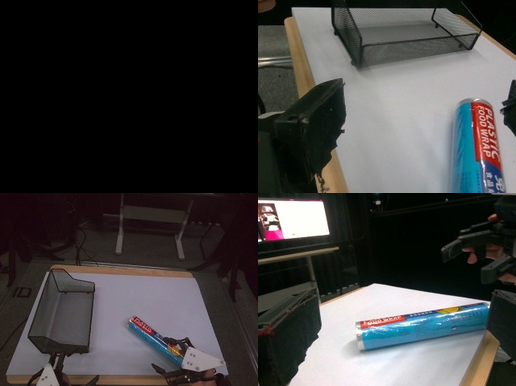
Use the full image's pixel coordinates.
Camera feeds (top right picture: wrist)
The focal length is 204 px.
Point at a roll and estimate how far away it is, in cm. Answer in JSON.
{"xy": [478, 146], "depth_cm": 24.1}
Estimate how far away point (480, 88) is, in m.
0.42
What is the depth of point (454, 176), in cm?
23.0
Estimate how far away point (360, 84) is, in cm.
35.5
